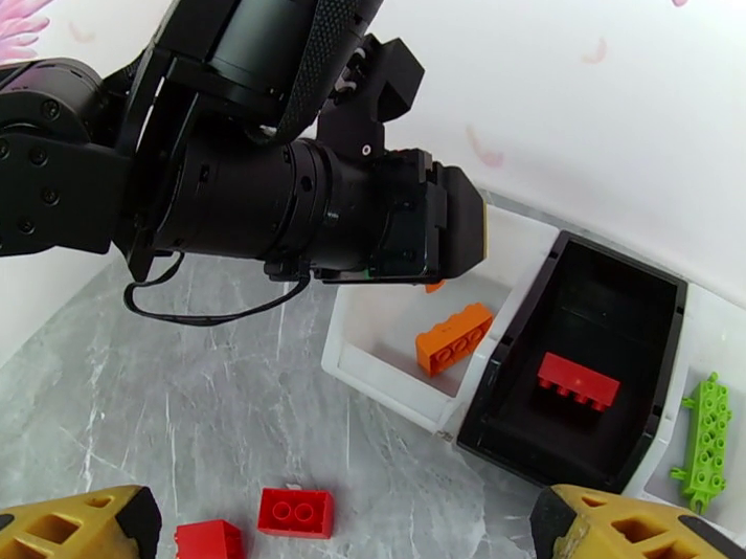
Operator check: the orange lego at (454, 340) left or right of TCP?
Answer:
right
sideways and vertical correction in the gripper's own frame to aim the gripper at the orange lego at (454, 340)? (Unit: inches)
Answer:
right 3.3 inches / down 3.7 inches
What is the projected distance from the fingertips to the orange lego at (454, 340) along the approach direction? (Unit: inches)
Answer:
8.7 inches
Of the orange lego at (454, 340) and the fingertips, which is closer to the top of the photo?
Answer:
the orange lego at (454, 340)
